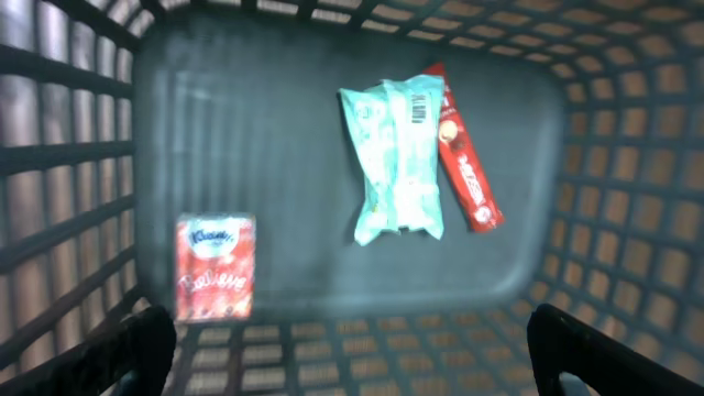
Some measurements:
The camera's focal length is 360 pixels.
Operator: Turn the photo upside down with a half-turn. Is the barcode then to the left or right of the packet at 213,235?
(A) right (B) left
Robot: (B) left
Operator: After a quarter turn clockwise of the image, which of the packet at 213,235 or the barcode lies closer to the left edge?
(A) the packet (B) the barcode
Robot: (A) the packet
Operator: Is there more horizontal room between the packet at 213,235 and the left edge of the photo than between it and the right edge?
(A) yes (B) no
Robot: (B) no
Operator: If the photo were read like a map with north at the top, which of the packet at 213,235 or the barcode would be further south?
(A) the packet (B) the barcode
Robot: (A) the packet
